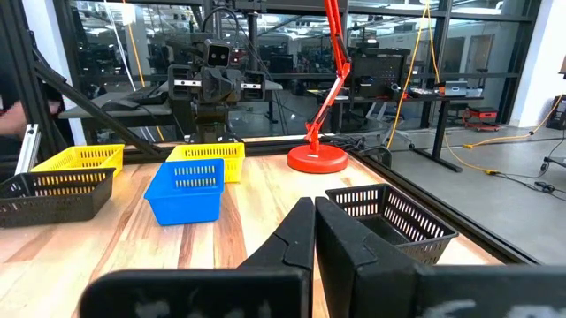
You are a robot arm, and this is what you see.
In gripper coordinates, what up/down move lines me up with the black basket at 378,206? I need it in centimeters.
Down 18.8 cm
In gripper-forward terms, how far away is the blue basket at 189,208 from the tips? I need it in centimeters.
28.9 cm
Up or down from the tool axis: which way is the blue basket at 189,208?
Down
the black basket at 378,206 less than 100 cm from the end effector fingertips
Yes
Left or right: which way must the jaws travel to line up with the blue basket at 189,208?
Left
